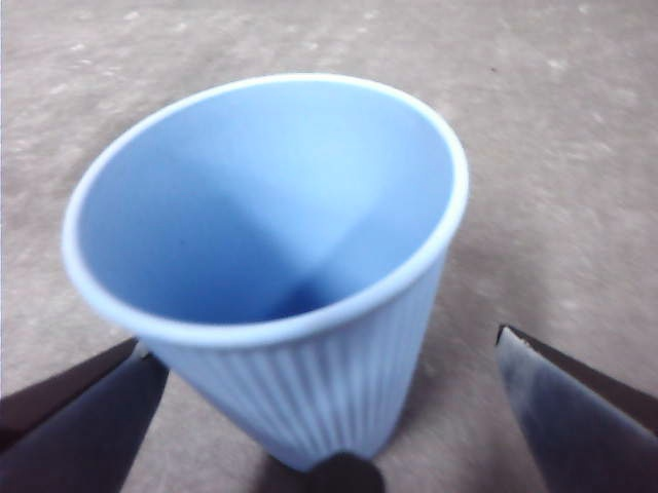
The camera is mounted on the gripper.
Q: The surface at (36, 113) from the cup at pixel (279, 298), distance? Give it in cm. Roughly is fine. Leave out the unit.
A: 32
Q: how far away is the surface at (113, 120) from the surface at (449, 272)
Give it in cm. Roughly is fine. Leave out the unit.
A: 27
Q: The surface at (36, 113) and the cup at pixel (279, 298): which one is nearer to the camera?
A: cup at pixel (279, 298)
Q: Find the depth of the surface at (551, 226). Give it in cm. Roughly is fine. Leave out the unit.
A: 22
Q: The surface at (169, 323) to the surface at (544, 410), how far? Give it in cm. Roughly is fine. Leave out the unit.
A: 9
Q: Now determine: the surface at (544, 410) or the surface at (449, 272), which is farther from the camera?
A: surface at (449, 272)
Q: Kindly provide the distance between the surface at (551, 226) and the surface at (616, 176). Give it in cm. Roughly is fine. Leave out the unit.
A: 5
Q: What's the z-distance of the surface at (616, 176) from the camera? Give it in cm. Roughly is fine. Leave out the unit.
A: 24
